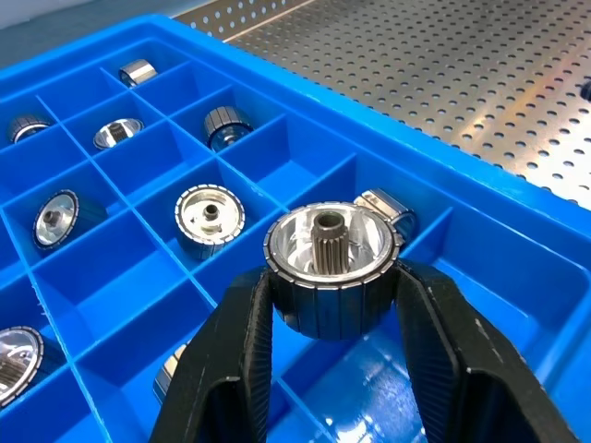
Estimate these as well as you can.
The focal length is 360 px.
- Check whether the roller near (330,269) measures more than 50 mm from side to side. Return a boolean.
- False
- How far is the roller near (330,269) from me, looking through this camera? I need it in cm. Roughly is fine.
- The depth is 9 cm.
